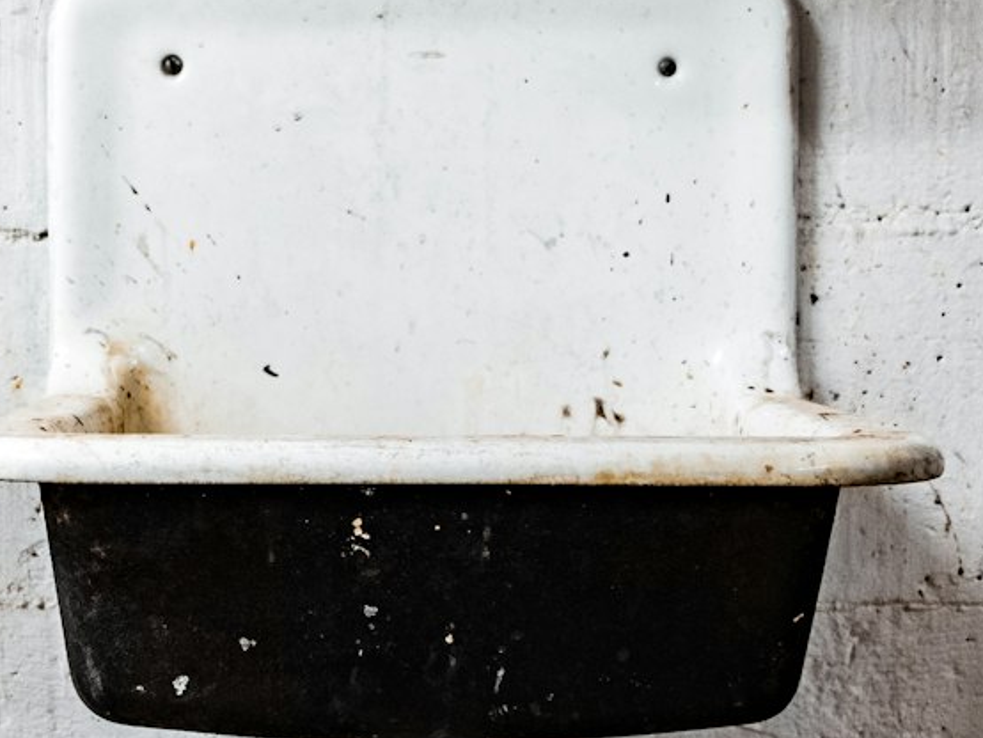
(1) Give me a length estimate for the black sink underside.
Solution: roughly 0.329 m
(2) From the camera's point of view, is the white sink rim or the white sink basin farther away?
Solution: the white sink basin
